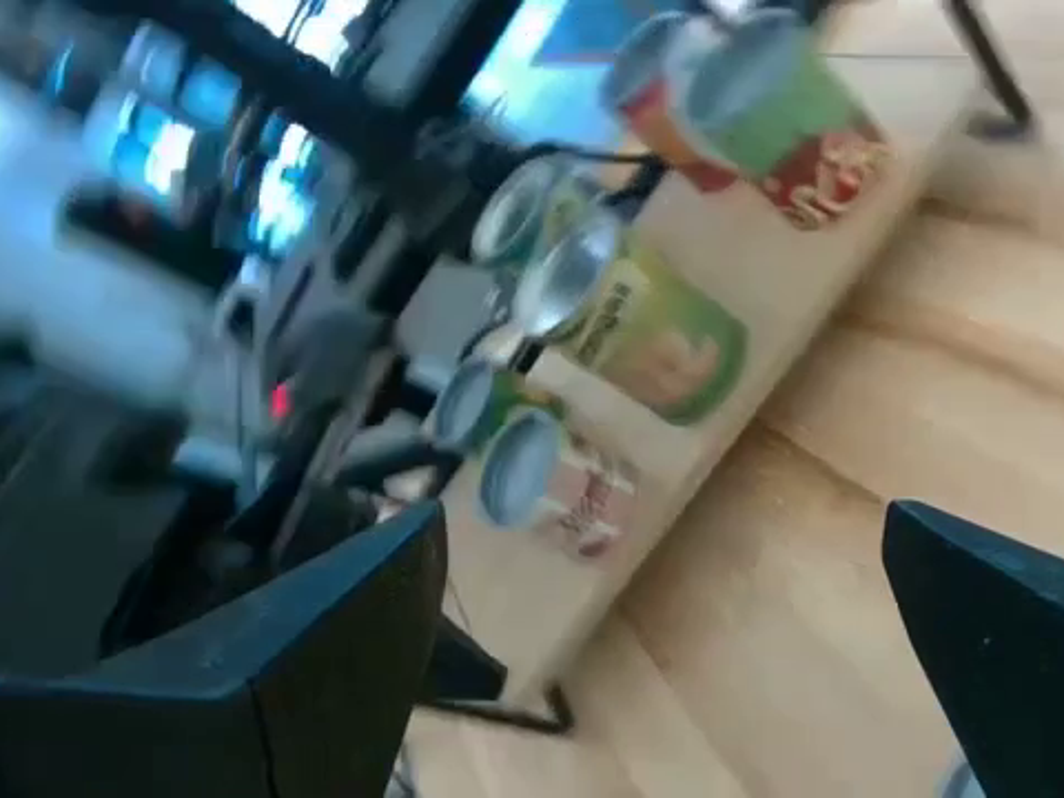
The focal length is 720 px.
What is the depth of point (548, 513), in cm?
35.2
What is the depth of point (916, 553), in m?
0.098
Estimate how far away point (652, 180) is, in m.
0.538
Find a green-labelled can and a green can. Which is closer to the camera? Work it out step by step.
Green-labelled can: pixel (488, 391), depth ≈ 42.5 cm
Green can: pixel (548, 196), depth ≈ 38.5 cm
Comparison: 38.5 < 42.5
Closer: green can
